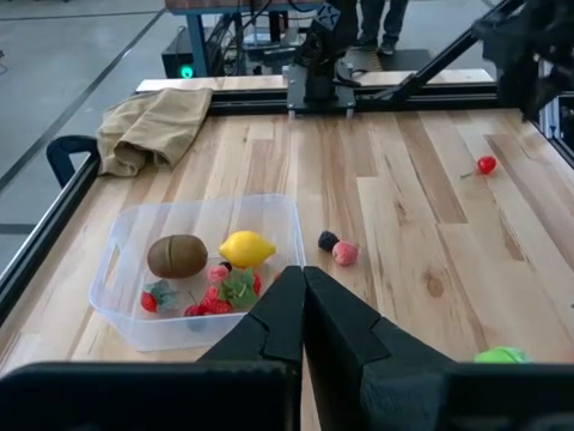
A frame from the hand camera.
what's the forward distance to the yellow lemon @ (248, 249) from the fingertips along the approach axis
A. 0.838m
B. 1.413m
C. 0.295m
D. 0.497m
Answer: C.
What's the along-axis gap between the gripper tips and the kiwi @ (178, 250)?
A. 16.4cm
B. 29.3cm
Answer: B.
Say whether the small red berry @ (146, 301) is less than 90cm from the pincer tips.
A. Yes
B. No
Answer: A.
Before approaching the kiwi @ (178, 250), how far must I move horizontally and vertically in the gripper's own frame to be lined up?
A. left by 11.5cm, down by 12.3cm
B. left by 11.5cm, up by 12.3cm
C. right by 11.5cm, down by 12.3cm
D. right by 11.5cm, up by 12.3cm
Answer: A.
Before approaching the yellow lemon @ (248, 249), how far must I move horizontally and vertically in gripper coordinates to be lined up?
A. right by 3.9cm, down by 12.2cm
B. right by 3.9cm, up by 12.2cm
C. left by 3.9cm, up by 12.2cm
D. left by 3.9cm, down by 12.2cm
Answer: D.
